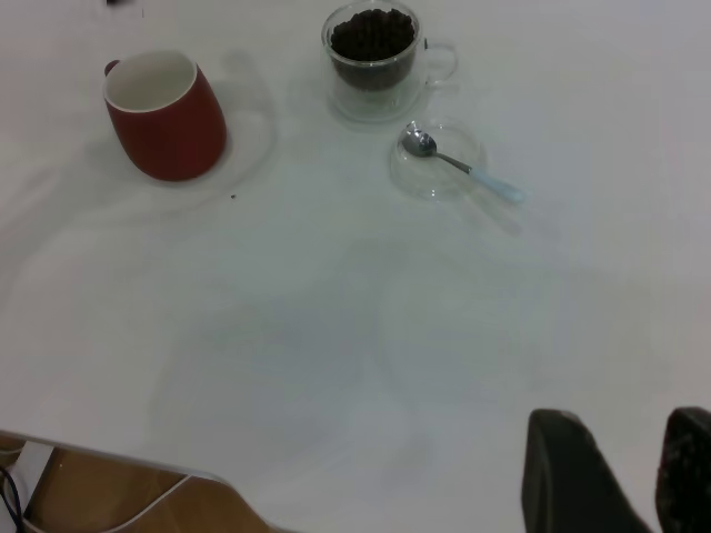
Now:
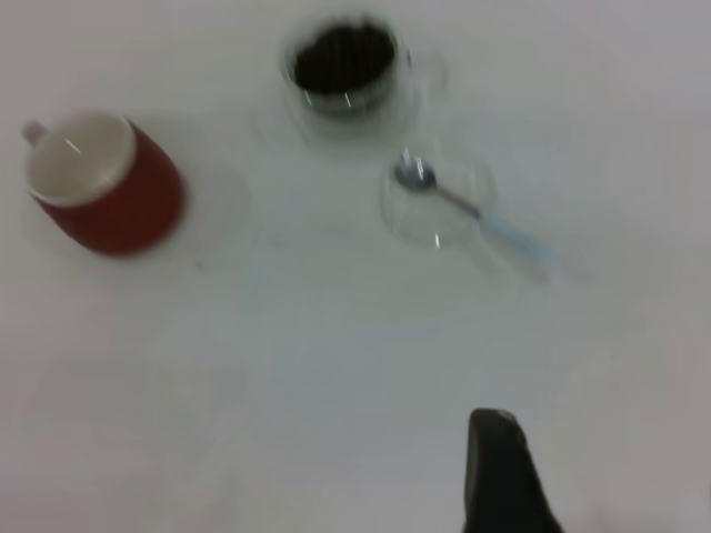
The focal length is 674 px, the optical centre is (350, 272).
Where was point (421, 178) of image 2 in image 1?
[423, 144]
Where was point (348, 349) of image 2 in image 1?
[345, 264]
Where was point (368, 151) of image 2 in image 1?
[379, 126]
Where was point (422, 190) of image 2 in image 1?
[424, 154]
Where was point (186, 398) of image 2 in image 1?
[203, 288]
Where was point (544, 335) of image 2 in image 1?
[508, 267]
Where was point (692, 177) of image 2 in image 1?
[639, 166]
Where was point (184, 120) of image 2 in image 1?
[231, 91]
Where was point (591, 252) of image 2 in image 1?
[552, 212]
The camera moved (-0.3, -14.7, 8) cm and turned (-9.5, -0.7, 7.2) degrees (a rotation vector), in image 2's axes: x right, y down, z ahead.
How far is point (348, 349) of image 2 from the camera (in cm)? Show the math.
In image 1: (345, 264)
Lens distortion: small
Corrected for the turn = (345, 264) rotated by (9.5, 0.7, -7.2) degrees = (345, 151)
Parallax in y = 151 - 349 = -198 px
Pixels from centre = 151 - 272 = -121 px
Depth = (focal length · move down - pixels from centre · move ahead) / parallax = (674 · (-14.7) - (-121) · 8) / (-198) = (-9907.8 - (-968)) / (-198) = -8939.8 / (-198) = 45.2 cm
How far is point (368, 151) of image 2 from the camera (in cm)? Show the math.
In image 1: (379, 126)
Lens distortion: small
Corrected for the turn = (379, 126) rotated by (9.5, 0.7, -7.2) degrees = (362, 0)
Parallax in y = 0 - 151 = -151 px
Pixels from centre = 0 - 272 = -272 px
Depth = (focal length · move down - pixels from centre · move ahead) / parallax = (674 · (-14.7) - (-272) · 8) / (-151) = (-9907.8 - (-2176)) / (-151) = -7731.8 / (-151) = 51.2 cm
